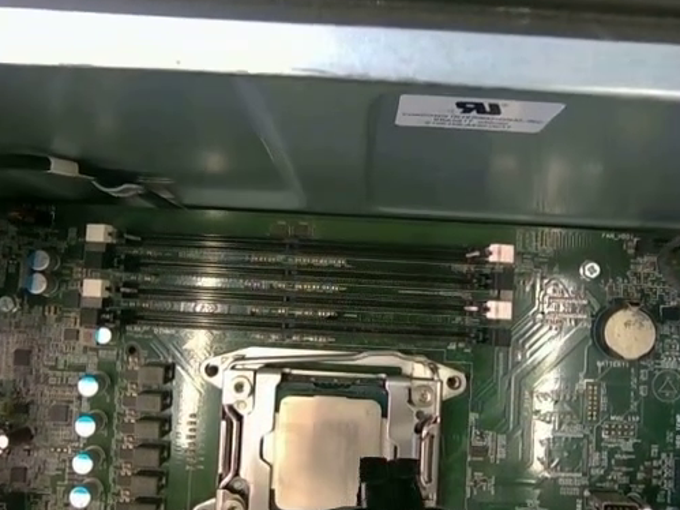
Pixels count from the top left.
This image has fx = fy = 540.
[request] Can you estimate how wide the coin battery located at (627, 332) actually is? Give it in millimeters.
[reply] That'd be about 22mm.
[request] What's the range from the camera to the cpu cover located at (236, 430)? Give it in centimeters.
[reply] It's roughly 20.4cm from the lens.
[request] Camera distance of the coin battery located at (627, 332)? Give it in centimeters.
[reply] The depth is 20.6cm.
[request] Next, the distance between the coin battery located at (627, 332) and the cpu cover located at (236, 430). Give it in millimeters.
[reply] I'd say 154mm.
